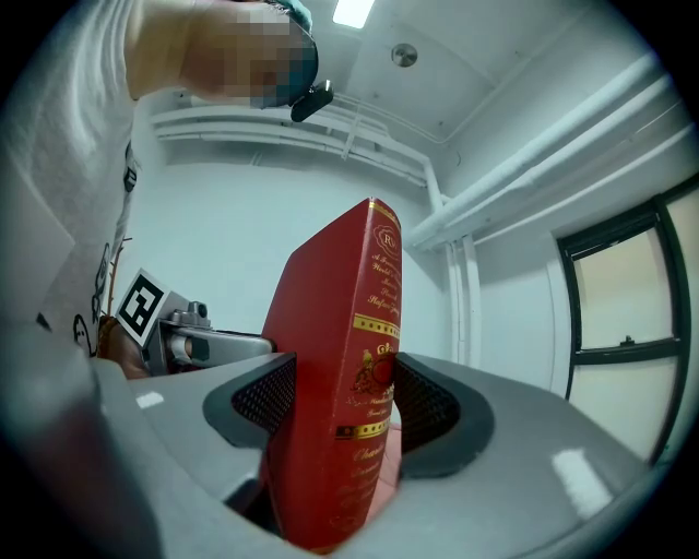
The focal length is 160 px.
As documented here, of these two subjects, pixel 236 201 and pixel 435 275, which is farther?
pixel 435 275

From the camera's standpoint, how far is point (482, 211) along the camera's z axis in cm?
92.1

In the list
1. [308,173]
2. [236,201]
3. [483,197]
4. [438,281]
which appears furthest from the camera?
[438,281]

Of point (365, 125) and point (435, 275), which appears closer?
point (365, 125)

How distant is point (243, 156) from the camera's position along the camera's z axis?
129.3 centimetres

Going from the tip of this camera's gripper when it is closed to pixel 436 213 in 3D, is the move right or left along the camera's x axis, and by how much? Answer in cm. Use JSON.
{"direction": "right", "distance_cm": 68.1}

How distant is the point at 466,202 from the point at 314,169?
1.420 metres

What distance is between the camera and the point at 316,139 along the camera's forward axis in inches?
46.41

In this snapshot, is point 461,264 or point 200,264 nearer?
point 200,264

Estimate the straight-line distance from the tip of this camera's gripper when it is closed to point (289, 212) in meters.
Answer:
1.439

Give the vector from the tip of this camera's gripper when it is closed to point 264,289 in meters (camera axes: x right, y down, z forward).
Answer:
(-0.606, 0.048, 1.015)

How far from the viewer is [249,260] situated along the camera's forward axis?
113.1cm

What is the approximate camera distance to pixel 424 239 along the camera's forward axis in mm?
1454

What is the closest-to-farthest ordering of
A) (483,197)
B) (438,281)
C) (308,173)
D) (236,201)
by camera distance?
(483,197) < (236,201) < (308,173) < (438,281)

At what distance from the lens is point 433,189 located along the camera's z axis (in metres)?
1.214

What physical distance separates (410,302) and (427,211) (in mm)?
1157

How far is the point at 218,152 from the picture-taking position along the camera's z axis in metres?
1.220

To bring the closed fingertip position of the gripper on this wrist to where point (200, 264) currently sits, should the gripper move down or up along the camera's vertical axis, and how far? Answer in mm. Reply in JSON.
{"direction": "up", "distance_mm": 139}

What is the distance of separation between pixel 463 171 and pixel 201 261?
2.394 m

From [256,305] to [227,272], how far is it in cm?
33.2

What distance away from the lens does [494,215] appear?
0.897 meters

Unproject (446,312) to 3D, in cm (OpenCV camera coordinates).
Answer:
(102.4, 38.7, 156.4)

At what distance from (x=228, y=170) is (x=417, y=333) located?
7.849ft

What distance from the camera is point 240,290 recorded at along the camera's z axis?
1.065 meters

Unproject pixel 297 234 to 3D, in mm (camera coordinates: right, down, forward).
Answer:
(-420, -344, 1294)

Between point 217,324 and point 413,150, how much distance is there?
217.3cm

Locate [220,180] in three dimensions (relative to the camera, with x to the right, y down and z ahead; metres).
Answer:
(-1.202, -0.892, 1.174)
